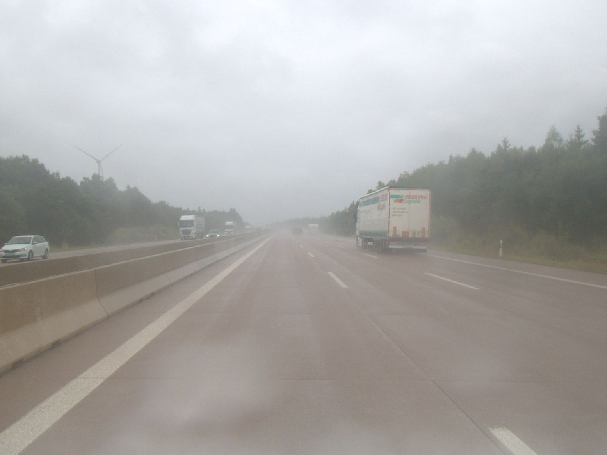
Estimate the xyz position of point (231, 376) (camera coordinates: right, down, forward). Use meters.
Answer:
(-0.75, 1.48, 6.54)

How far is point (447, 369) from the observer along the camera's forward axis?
22.6 feet

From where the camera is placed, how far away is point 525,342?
8550 millimetres

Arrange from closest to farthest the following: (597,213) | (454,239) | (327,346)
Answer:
(327,346) → (454,239) → (597,213)

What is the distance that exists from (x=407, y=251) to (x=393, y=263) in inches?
42.7

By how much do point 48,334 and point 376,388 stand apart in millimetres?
4099

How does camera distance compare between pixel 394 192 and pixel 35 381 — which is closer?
pixel 35 381

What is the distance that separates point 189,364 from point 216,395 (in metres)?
1.24

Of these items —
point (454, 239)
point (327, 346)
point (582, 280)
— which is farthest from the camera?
point (454, 239)

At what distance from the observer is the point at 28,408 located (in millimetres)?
5167

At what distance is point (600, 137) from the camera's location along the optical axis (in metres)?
55.1

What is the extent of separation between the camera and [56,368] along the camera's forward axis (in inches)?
269

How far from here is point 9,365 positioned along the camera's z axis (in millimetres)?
6507

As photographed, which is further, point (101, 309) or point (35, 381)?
point (101, 309)

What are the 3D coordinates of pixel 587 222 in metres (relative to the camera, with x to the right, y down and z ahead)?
(23.37, -0.38, 52.12)

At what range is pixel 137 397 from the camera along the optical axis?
5.71 m

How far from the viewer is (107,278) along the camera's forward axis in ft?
35.4

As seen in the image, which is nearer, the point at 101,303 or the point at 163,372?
the point at 163,372

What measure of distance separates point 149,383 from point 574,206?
164 ft

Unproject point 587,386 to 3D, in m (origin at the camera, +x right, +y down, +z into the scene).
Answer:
(2.81, 1.50, 6.28)

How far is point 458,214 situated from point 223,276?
21332 millimetres

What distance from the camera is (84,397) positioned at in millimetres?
5626

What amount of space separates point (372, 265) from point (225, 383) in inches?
1247
